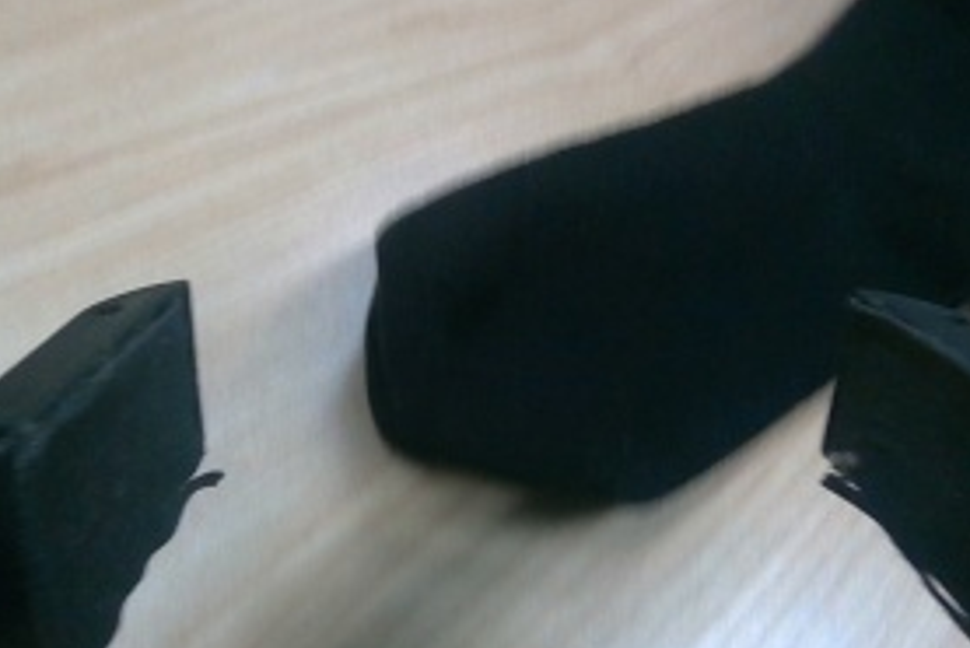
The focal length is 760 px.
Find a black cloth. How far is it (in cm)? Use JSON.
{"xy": [611, 292], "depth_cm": 17.0}
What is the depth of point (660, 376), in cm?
16.5
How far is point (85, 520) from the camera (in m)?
0.07
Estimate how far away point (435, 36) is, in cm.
21.9
